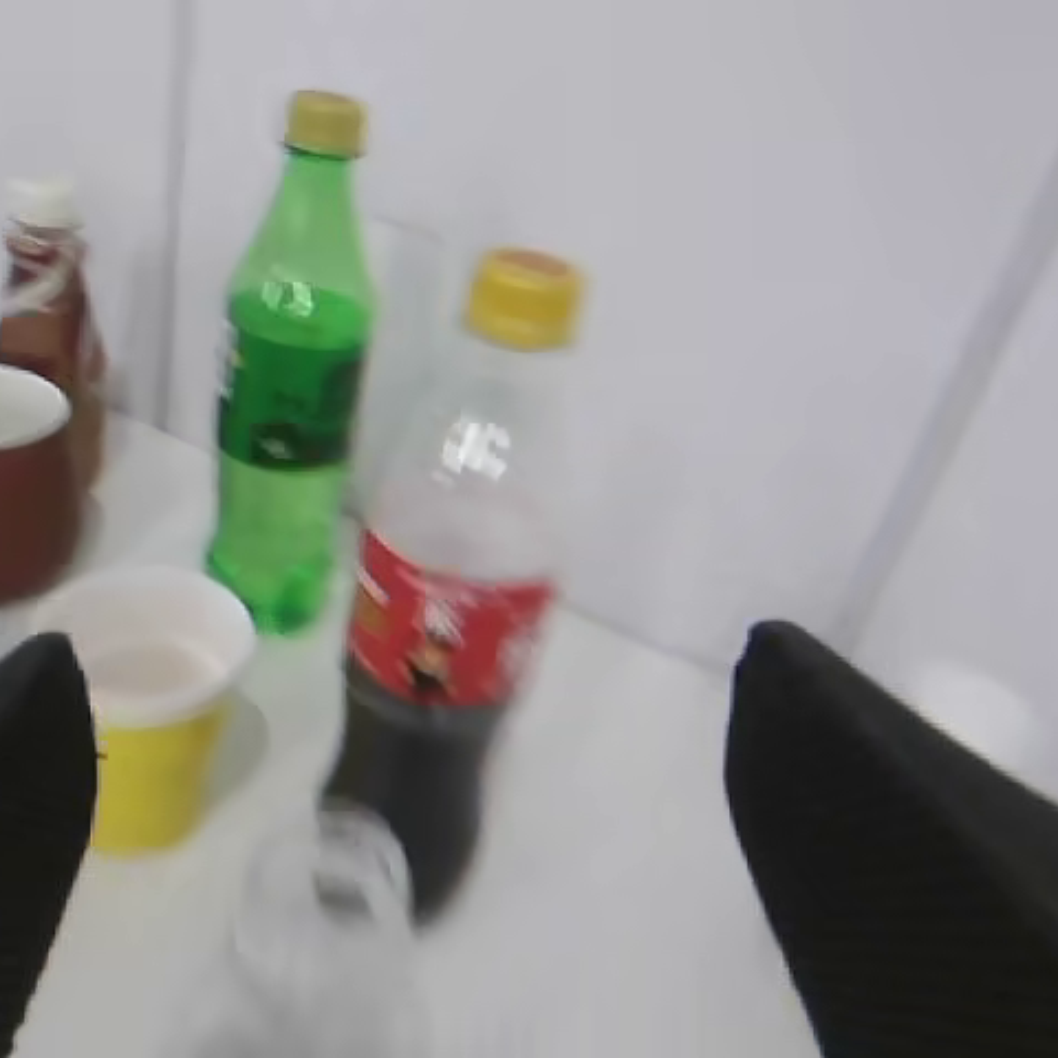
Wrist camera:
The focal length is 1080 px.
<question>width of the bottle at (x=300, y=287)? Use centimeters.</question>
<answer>5.4 cm</answer>
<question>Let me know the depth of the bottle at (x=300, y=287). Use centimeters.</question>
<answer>41.8 cm</answer>
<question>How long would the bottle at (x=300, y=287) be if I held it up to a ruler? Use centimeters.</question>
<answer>23.2 cm</answer>
